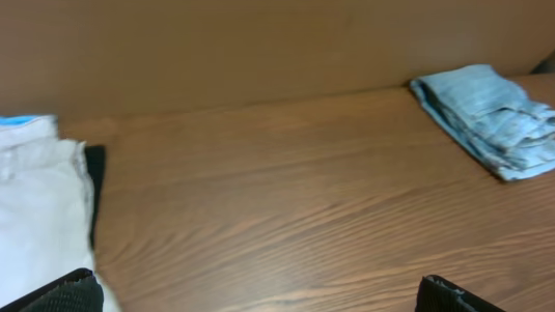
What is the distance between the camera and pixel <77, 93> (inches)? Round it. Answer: 21 inches.
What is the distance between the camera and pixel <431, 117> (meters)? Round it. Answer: 0.75 meters.
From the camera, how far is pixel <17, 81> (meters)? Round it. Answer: 0.48 meters.
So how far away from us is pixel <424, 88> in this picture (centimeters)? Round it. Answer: 76 centimeters.
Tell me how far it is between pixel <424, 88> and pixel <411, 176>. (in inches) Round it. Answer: 9 inches.
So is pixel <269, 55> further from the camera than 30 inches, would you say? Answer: No.
